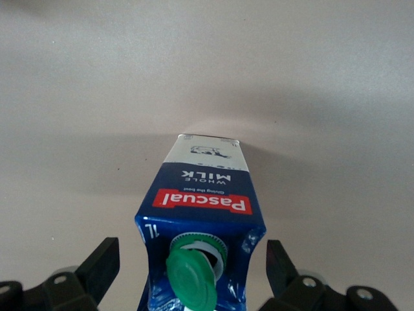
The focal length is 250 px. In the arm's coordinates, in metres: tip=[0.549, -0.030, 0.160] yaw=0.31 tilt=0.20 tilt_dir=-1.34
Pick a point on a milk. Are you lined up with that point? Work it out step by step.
Milk: pixel (205, 193)
Going straight down, the gripper lands at: (193, 253)
Gap right in the picture ~ 0.009 m
Gap up in the picture ~ 0.038 m
Picture right, in the arm's axes = (cos(yaw), sin(yaw)) = (cos(0.31), sin(0.31)) = (0.952, 0.305)
Picture up, in the arm's axes = (-sin(yaw), cos(yaw)) = (-0.305, 0.952)
Move = gap right * picture right + gap up * picture up = 0.009 * (0.952, 0.305) + 0.038 * (-0.305, 0.952) = (-0.003, 0.039) m
New position = tip + move = (0.549, -0.030) + (-0.003, 0.039) = (0.546, 0.009) m
Distance to move = sqrt((-0.003)**2 + 0.039**2) = 0.039 m
Lined up (within 0.02 m)? 0.039 >= 0.02, so no
